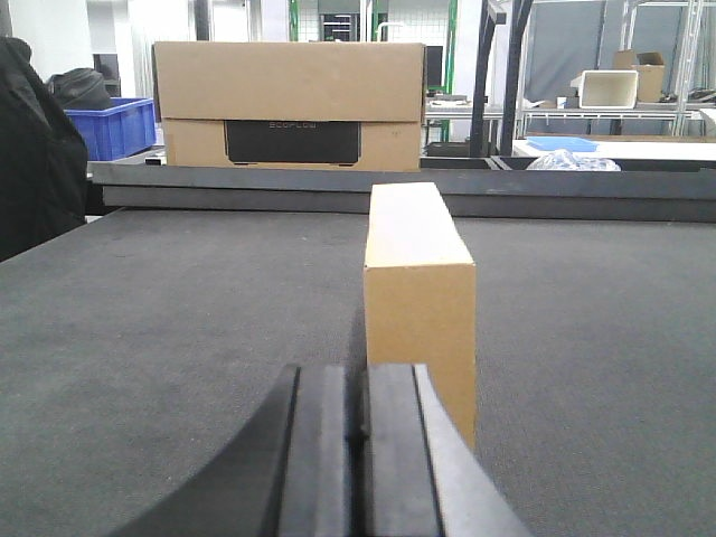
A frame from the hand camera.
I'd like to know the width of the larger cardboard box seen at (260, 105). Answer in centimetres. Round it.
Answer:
Somewhere near 21 centimetres.
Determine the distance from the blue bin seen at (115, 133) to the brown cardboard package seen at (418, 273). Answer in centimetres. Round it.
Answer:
It's about 160 centimetres.
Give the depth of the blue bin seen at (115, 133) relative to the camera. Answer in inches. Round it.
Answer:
Maybe 65 inches.
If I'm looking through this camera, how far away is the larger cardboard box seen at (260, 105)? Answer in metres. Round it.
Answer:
Depth: 0.96 metres.
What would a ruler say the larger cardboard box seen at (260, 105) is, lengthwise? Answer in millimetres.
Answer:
Around 455 millimetres, longest side.
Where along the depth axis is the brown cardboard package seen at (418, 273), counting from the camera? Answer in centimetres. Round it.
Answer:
Close to 27 centimetres.
